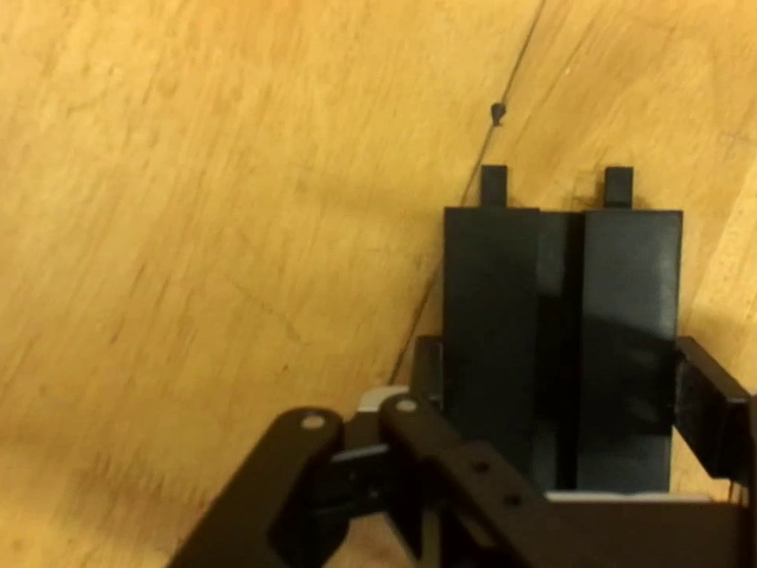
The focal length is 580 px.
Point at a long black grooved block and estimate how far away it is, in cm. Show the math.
Position in the image: (633, 237)
Edge pixels: (581, 348), (672, 352)
Size in the image = √((672 - 581)² + (352 - 348)²) = 91 px
Actual size ≈ 2.5 cm
Depth = focal length · actual size / size in the image = 580 · 2.5 / 91 = 15.9 cm
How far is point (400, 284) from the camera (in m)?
0.169
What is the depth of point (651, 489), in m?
0.162
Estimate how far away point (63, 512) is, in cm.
16.9
